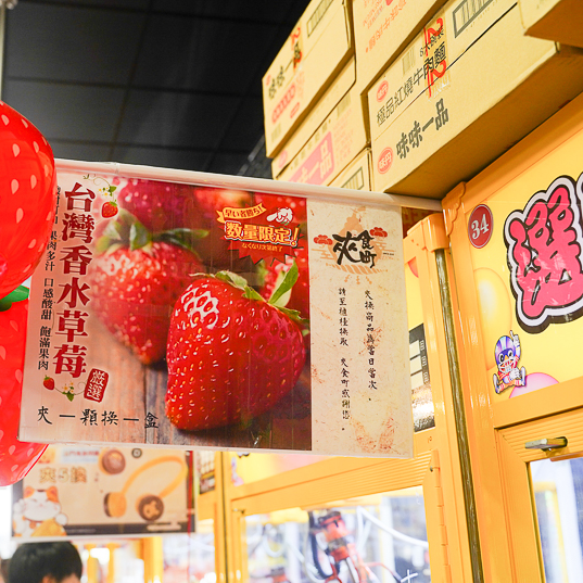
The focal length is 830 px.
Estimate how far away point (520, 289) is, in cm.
123.0
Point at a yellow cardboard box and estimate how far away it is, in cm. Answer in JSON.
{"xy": [330, 143], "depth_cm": 167.3}
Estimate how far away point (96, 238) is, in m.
1.317
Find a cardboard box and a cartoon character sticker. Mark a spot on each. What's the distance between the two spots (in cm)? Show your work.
Cardboard box: at (314, 118), depth: about 176.4 cm
Cartoon character sticker: at (508, 363), depth: about 124.9 cm
Offset across the image: about 53.9 cm
Depth offset = 176.4 - 124.9 = 51.5 cm
Distance = sqrt(offset across the image^2 + depth offset^2) = sqrt(53.9^2 + 51.5^2) = 74.5 cm
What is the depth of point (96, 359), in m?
1.268
